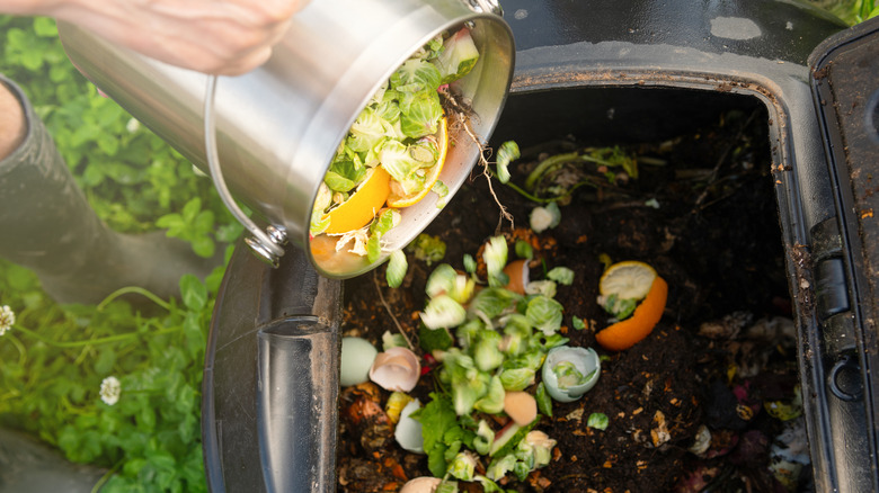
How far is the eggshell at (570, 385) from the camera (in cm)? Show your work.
Opposite edges: (541, 373), (600, 373)
Physical size ≈ 5.0 cm
Size in the image = 600 - 541 = 59 px
Focal length ≈ 1120 px
Distance = focal length × physical size / size in the image = 1120 × 5.0 / 59 = 94.9 cm
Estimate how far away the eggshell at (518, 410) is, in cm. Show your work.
Opposite edges: (520, 391), (520, 426)
Physical size ≈ 2.9 cm
Size in the image = 426 - 391 = 35 px
Distance = focal length × physical size / size in the image = 1120 × 2.9 / 35 = 92.8 cm
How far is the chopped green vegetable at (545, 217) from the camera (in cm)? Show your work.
Opposite edges: (529, 223), (560, 211)
Physical size ≈ 3.0 cm
Size in the image = √((560 - 529)² + (223 - 211)²) = 33 px
Distance = focal length × physical size / size in the image = 1120 × 3.0 / 33 = 101.8 cm
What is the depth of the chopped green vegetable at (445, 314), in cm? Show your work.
Opposite edges: (420, 313), (466, 313)
Physical size ≈ 3.8 cm
Size in the image = 466 - 420 = 46 px
Distance = focal length × physical size / size in the image = 1120 × 3.8 / 46 = 92.5 cm
